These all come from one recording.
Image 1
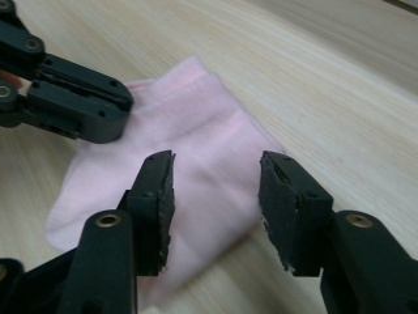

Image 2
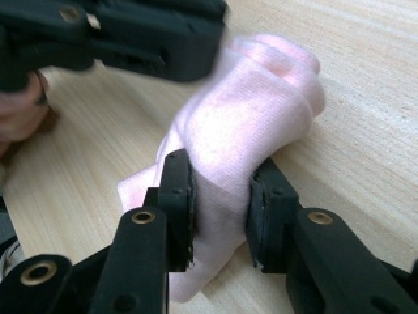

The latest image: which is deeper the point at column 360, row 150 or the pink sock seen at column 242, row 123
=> point at column 360, row 150
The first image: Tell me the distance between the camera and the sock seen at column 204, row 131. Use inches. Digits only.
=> 5.2
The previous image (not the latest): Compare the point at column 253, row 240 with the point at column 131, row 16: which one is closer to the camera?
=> point at column 253, row 240
